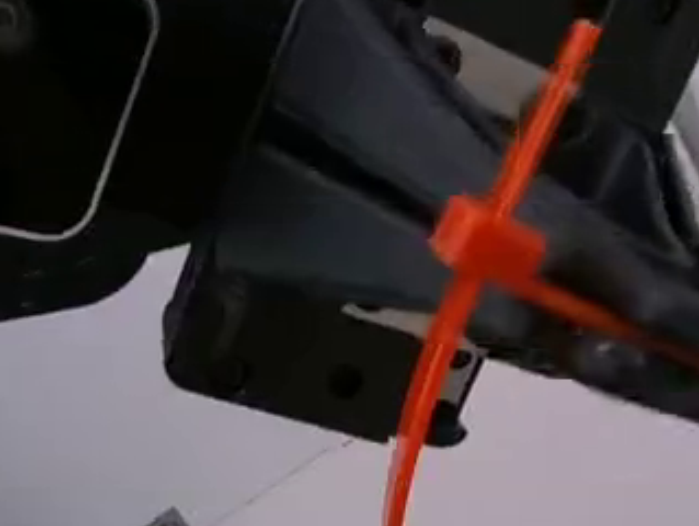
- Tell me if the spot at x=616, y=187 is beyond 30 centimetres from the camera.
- no
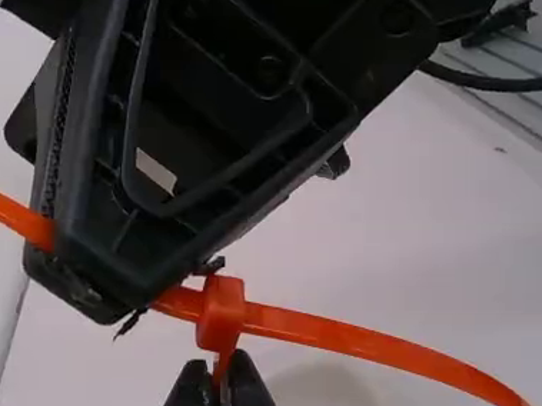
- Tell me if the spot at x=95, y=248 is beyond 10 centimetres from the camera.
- no
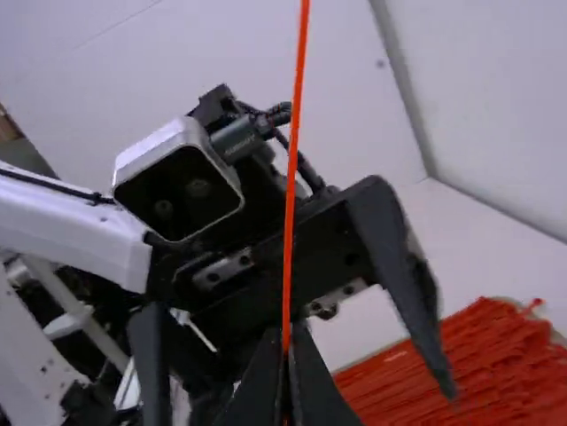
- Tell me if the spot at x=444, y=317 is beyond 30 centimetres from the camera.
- yes
